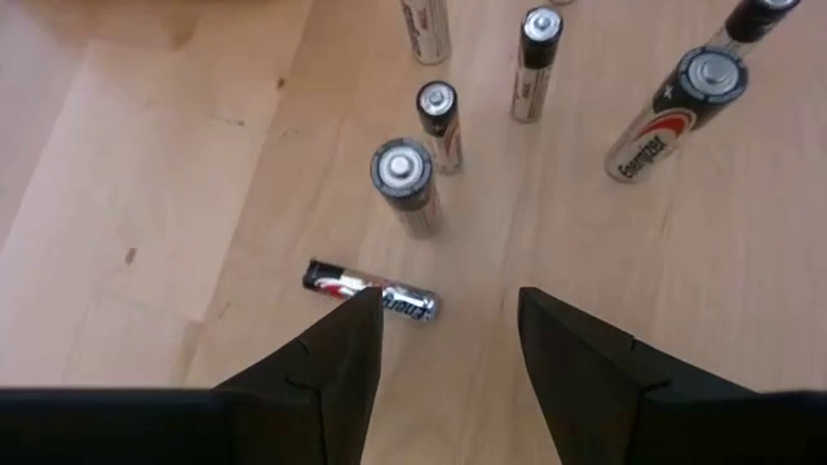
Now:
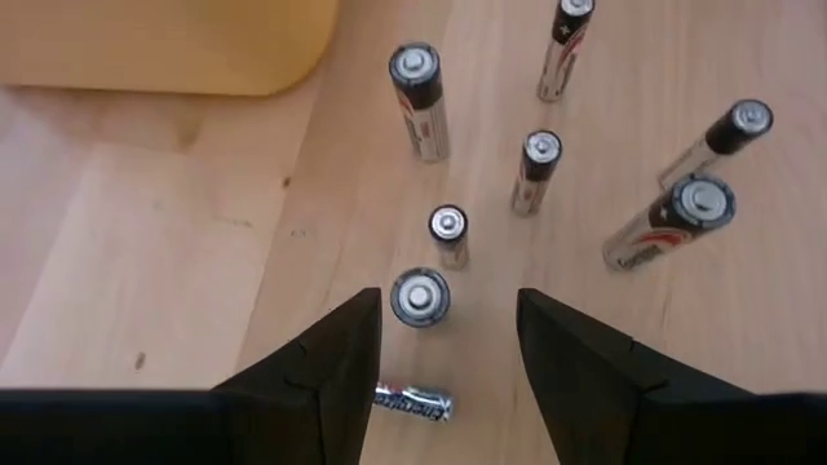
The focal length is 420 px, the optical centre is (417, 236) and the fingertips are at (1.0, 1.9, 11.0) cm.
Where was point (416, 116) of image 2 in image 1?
[414, 1]
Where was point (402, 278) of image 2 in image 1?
[384, 148]
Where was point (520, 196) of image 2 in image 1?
[518, 93]
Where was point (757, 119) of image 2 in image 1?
out of view
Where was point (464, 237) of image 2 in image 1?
[454, 117]
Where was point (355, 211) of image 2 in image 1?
[350, 113]
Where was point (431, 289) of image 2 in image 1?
[413, 160]
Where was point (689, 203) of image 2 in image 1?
[696, 77]
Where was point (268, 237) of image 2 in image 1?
[260, 136]
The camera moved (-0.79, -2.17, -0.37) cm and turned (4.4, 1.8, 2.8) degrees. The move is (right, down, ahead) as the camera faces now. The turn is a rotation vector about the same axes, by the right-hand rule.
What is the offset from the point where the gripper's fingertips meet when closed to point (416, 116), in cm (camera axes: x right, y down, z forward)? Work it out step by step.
Match in image 1: (414, 1)
Lens distortion: small
Corrected for the turn = (414, 1) rotated by (-4.4, -1.8, -2.8) degrees = (391, 42)
Shift in y = 42 - 116 = -74 px
Pixels from centre = 42 - 236 = -194 px
Depth = (focal length × move down - pixels from centre × move ahead) / shift = (420 × (-2.17) - (-194) × (-0.37)) / (-74) = (-911.4 - 71.78) / (-74) = -983.18 / (-74) = 13.3 cm
Right of the camera = (x - centre x) × depth / focal length = (416 - 417) × 13.3 / 420 = 0.0 cm
Down from the camera = (y - centre y) × depth / focal length = (116 - 236) × 13.3 / 420 = -3.8 cm
From the fingertips = (right, down, depth) - fingertips = (0.0, -3.8, 13.3) - (1.0, 1.9, 11.0) = (-1.0, -5.7, 2.3) cm
Between the fingers? no
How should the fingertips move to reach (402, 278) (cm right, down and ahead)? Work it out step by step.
Match in image 1: (384, 148)
Lens distortion: small
Corrected for the turn = (384, 148) rotated by (-4.4, -1.8, -2.8) degrees = (368, 183)
Shift in y = 183 - 278 = -95 px
Pixels from centre = 183 - 236 = -53 px
Depth = (focal length × move down - pixels from centre × move ahead) / shift = (420 × (-2.17) - (-53) × (-0.37)) / (-95) = (-911.4 - 19.61) / (-95) = -931.01 / (-95) = 9.8 cm
Right of the camera = (x - centre x) × depth / focal length = (402 - 417) × 9.8 / 420 = -0.3 cm
Down from the camera = (y - centre y) × depth / focal length = (278 - 236) × 9.8 / 420 = 1.0 cm
From the fingertips = (right, down, depth) - fingertips = (-0.3, 1.0, 9.8) - (1.0, 1.9, 11.0) = (-1.3, -0.9, -1.2) cm
Between the fingers? maybe
